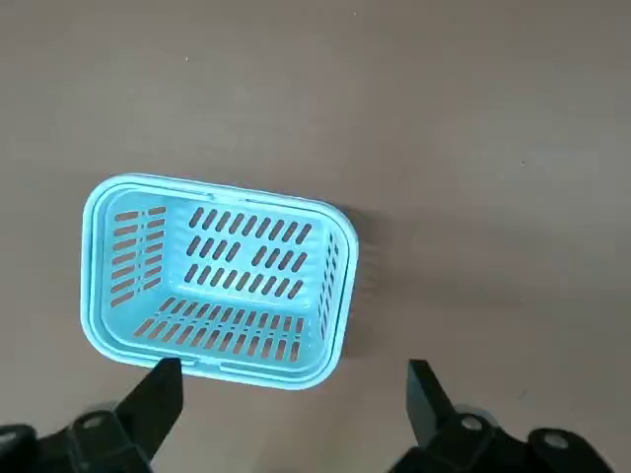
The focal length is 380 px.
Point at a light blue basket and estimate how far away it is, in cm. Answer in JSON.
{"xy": [229, 280], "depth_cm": 63.5}
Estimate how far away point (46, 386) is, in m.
0.684
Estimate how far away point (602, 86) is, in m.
0.559
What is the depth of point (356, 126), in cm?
58.2
